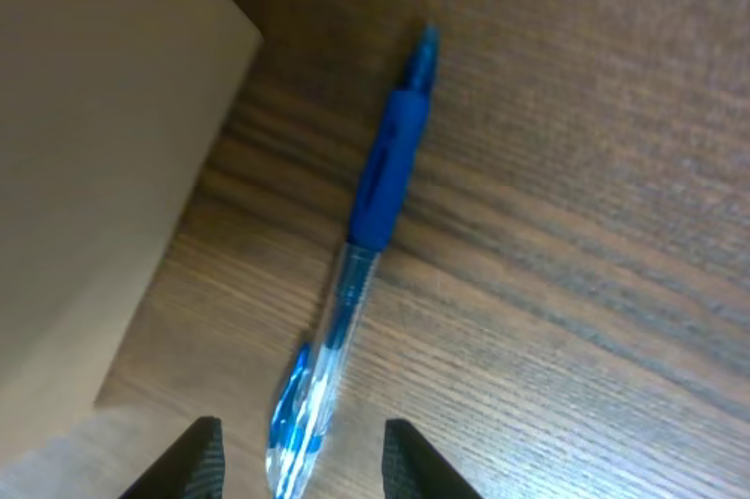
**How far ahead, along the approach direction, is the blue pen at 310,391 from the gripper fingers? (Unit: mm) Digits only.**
40

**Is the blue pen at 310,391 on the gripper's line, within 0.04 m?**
Yep

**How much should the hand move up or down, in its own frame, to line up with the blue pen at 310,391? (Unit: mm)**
21 down

